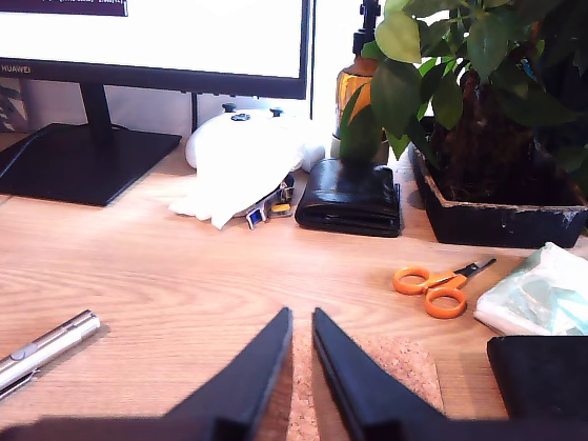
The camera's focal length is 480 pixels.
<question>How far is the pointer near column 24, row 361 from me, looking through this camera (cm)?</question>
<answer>28.1 centimeters</answer>
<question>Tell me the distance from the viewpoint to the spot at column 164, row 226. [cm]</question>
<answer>43.9 centimeters</answer>
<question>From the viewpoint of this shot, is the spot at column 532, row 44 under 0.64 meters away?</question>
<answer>Yes</answer>
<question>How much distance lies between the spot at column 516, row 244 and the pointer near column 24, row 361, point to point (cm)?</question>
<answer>37.8 centimeters</answer>
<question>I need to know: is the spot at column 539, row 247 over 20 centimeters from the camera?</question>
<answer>Yes</answer>
